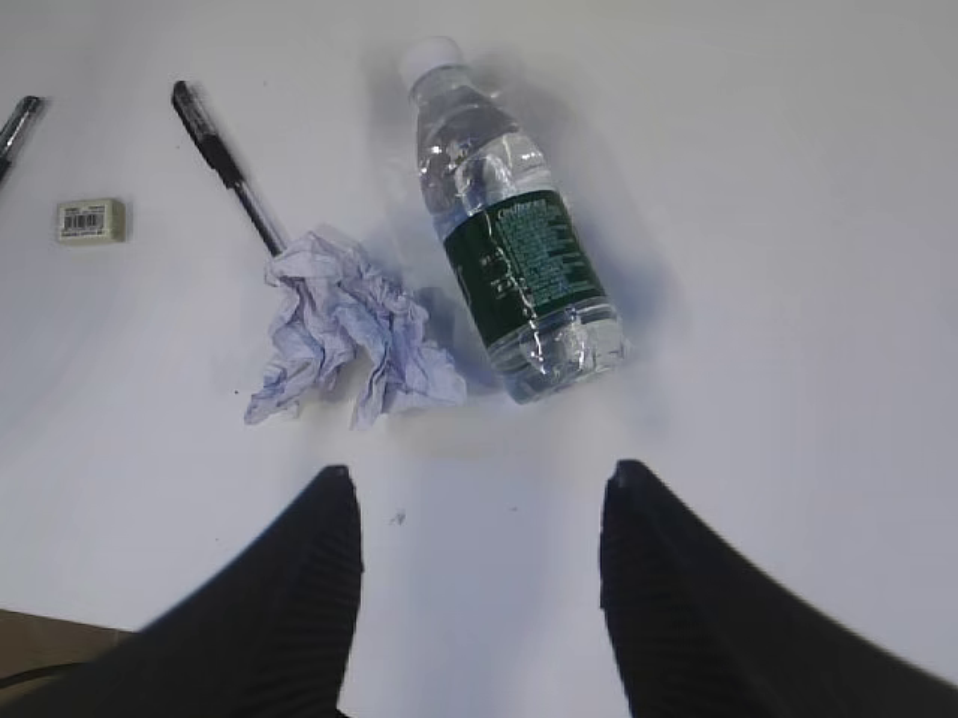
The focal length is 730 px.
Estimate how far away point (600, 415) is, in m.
0.356
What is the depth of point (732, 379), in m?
0.350
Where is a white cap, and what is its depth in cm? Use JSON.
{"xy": [430, 53], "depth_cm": 34.9}
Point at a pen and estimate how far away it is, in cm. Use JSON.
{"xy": [198, 123], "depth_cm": 39.9}
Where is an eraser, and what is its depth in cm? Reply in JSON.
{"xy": [87, 223], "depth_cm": 39.7}
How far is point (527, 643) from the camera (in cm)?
34.6
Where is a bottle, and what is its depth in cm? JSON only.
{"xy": [547, 320], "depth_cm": 30.7}
